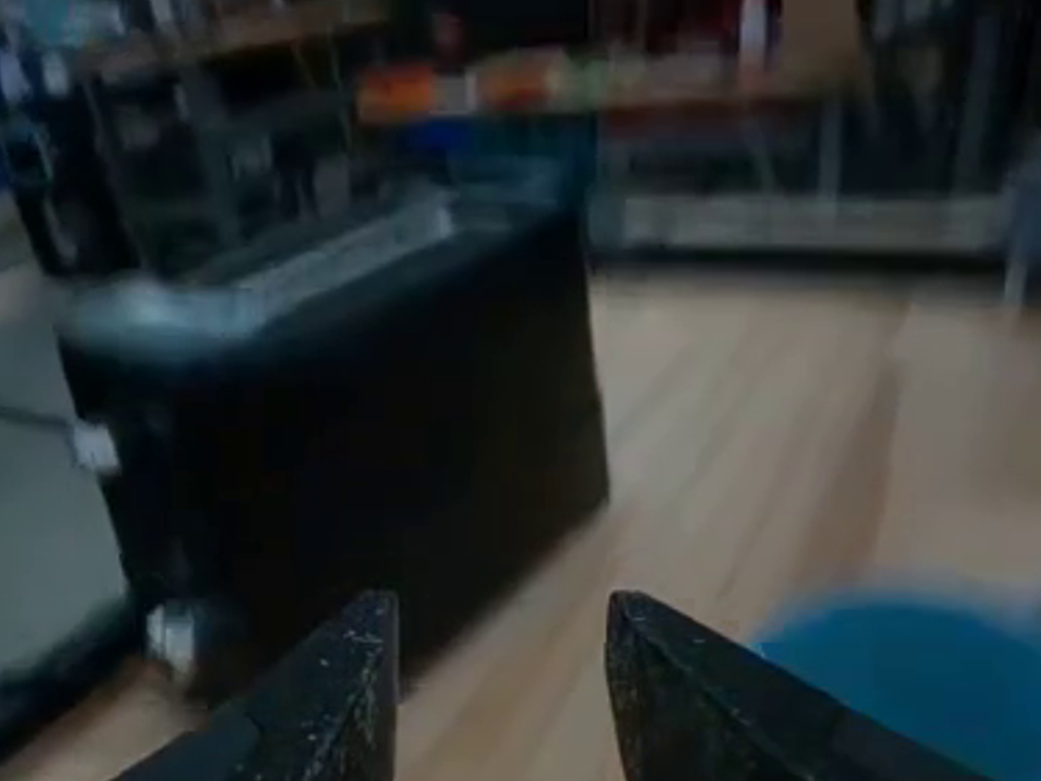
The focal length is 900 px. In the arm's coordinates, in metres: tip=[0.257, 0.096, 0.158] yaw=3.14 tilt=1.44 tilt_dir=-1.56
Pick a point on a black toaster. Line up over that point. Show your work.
Black toaster: pixel (344, 422)
Where the gripper would land: below the picture
Offset right in the picture ≈ -0.049 m
Offset up in the picture ≈ 0.197 m
Picture right, in the arm's axes = (cos(yaw), sin(yaw)) = (cos(3.14), sin(3.14)) = (-1.000, 0.002)
Picture up, in the arm's axes = (-sin(yaw), cos(yaw)) = (-0.002, -1.000)
Move = offset right × picture right + offset up × picture up = -0.049 × (-1.000, 0.002) + 0.197 × (-0.002, -1.000) = (0.049, -0.197) m
Goal = tip + move = (0.257, 0.096) + (0.049, -0.197) = (0.306, -0.101) m
Distance to move = √(0.049² + (-0.197)²) = 0.203 m
Already lined up (within 0.02 m)? 0.203 ≥ 0.02, so no
